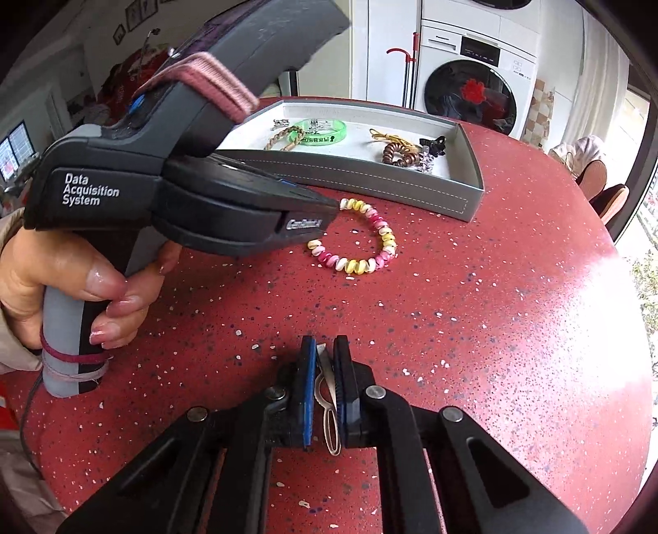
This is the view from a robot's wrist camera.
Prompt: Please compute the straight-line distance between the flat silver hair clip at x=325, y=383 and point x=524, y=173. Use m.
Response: Approx. 0.41 m.

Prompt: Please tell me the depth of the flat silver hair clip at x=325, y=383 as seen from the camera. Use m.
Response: Approx. 0.12 m.

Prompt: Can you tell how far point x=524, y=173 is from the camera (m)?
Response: Approx. 0.27 m.

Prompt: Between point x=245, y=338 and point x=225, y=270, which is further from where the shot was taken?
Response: Point x=225, y=270.

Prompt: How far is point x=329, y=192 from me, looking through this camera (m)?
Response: Approx. 0.22 m.

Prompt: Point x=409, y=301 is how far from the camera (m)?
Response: Approx. 0.15 m.

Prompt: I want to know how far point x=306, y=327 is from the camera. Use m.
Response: Approx. 0.14 m.

